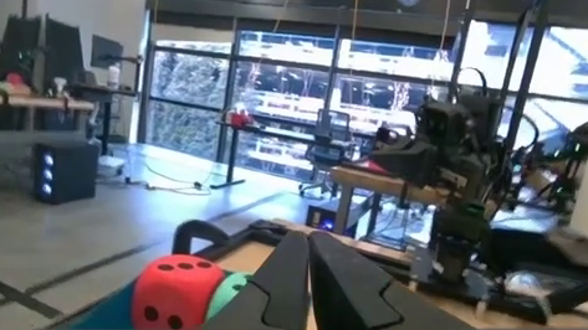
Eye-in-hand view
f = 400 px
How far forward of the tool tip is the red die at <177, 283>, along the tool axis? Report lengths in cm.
About 24.2 centimeters
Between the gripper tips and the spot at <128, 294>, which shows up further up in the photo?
The gripper tips
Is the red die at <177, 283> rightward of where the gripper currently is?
No
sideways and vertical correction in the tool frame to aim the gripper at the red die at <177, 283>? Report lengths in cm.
10.8 centimeters to the left; 18.1 centimeters down
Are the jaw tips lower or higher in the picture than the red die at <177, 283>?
Higher
